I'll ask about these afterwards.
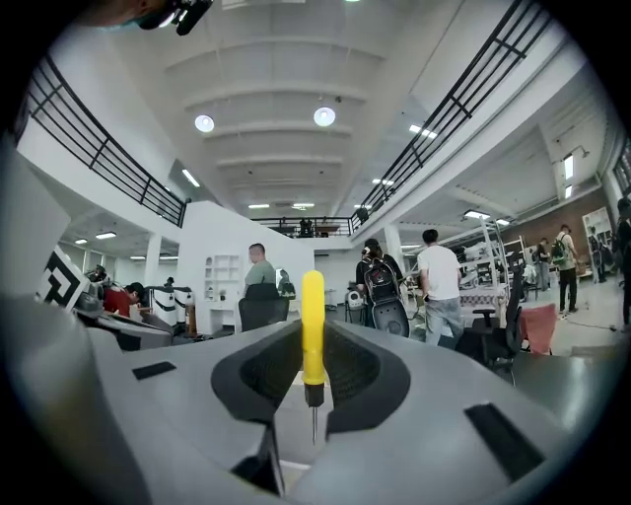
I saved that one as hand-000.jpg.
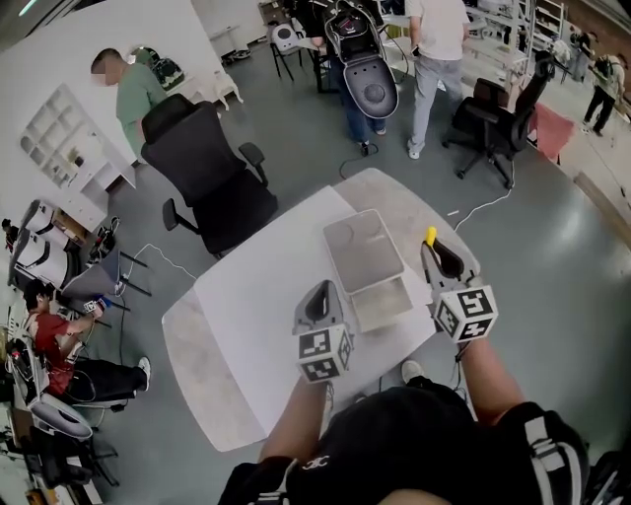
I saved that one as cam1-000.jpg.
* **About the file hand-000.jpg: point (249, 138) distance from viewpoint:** 4.48 meters
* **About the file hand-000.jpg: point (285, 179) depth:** 6.73 meters
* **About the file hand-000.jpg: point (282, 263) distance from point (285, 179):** 4.77 meters
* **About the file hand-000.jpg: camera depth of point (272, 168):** 6.01 meters
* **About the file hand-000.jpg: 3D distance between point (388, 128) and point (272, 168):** 4.81 meters
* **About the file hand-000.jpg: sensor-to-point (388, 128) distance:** 3.25 meters
